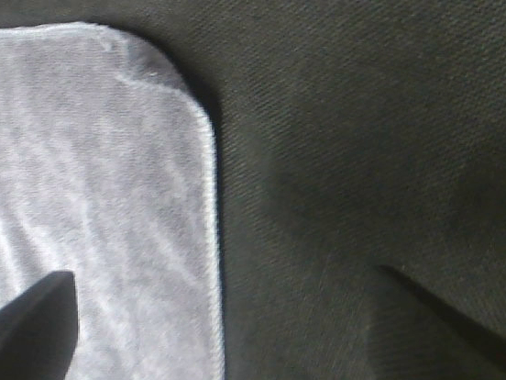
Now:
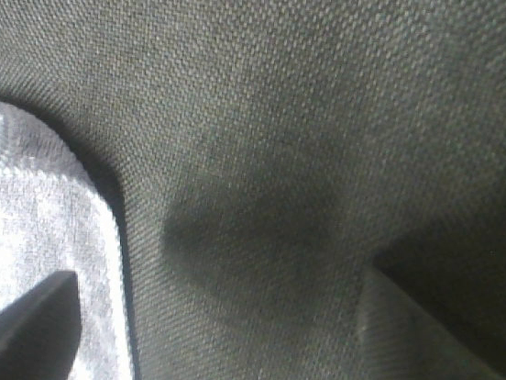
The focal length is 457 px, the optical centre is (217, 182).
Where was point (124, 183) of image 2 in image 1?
[222, 100]
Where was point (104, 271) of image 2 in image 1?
[200, 175]
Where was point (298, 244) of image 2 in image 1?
[370, 148]
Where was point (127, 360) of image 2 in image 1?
[214, 252]
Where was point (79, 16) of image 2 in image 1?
out of view
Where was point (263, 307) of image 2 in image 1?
[336, 201]
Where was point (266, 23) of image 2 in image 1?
out of view
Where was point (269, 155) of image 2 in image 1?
[351, 74]
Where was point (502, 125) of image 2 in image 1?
out of view
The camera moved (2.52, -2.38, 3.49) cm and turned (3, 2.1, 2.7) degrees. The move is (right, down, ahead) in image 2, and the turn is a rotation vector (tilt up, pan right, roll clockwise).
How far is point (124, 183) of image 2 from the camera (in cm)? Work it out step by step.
Match in image 1: (222, 100)
Lens distortion: small
Without the rotation = (222, 100) rotated by (-3, -2.1, -2.7) degrees = (202, 125)
Disparity in x = 202 - 124 = 78 px
Pixels from centre = 202 - 217 = -15 px
Depth = (focal length × move right - pixels from centre × move ahead) / disparity = (457 × 2.52 - (-15) × 3.49) / 78 = (1151.64 - (-52.35)) / 78 = 1203.99 / 78 = 15.4 cm
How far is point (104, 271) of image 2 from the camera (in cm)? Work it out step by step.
Match in image 1: (200, 175)
Lens distortion: small
Without the rotation = (200, 175) rotated by (-3, -2.1, -2.7) degrees = (183, 200)
Disparity in x = 183 - 104 = 79 px
Pixels from centre = 183 - 217 = -34 px
Depth = (focal length × move right - pixels from centre × move ahead) / disparity = (457 × 2.52 - (-34) × 3.49) / 79 = (1151.64 - (-118.66)) / 79 = 1270.3 / 79 = 16.1 cm
